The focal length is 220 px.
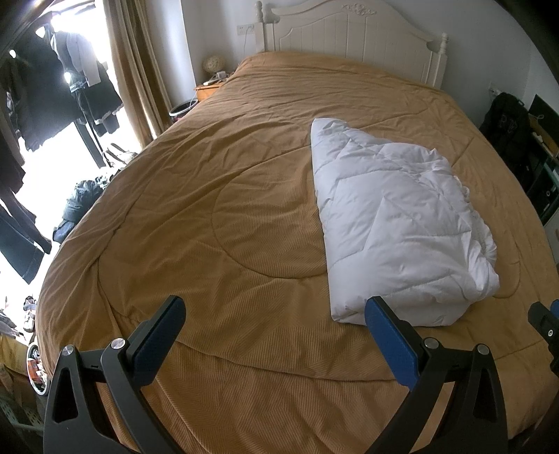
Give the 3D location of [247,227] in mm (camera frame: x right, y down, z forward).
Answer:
(-44, -11, 338)

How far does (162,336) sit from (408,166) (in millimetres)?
356

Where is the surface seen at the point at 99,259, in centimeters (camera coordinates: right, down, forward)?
(-31.9, 4.6, 29.2)

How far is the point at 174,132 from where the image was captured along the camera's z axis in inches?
20.03

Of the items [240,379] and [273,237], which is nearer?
[240,379]

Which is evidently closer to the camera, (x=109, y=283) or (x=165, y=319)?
(x=165, y=319)

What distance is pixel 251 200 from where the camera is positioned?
36.8cm

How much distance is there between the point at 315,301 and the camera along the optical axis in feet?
0.884

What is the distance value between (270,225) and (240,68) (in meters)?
1.208

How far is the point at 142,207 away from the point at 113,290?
0.171 metres

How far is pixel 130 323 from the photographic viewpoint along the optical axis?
0.243 metres

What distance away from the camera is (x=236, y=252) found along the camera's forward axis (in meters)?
0.314

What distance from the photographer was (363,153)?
30.7cm

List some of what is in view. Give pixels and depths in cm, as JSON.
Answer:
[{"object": "tan bedspread", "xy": [210, 210], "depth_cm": 35.8}]

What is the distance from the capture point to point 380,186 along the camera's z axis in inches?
10.17

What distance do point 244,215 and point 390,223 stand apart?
8.86 inches

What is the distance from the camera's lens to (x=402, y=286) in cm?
19.0

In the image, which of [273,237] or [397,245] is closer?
[397,245]
